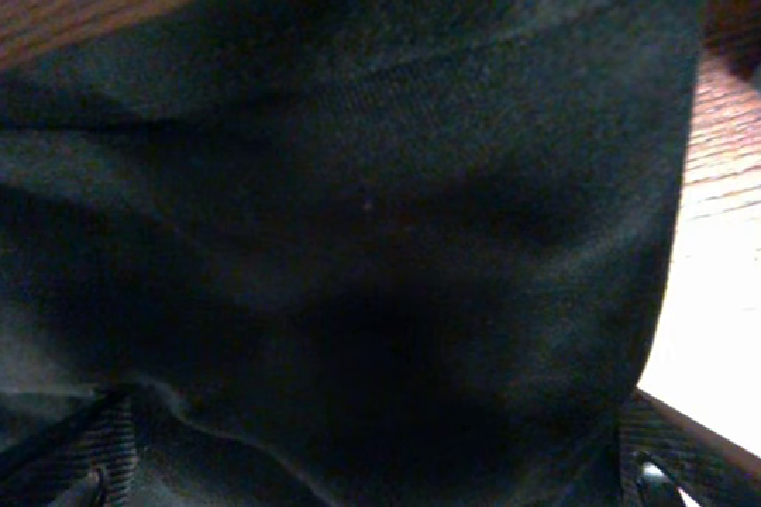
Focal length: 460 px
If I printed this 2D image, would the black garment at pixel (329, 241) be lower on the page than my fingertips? No.
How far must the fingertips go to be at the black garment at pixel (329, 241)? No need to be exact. ~0.04 m.
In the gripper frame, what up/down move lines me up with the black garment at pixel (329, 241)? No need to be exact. Up 0.04 m.
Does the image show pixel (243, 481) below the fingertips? Yes.
